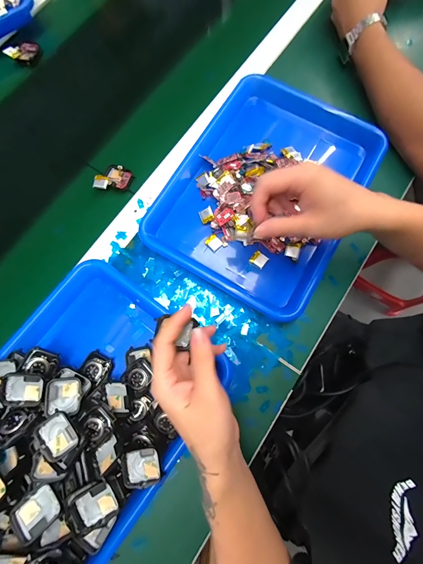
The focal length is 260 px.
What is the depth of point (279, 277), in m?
0.38
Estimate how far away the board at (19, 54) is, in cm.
46.6
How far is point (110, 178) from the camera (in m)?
0.40
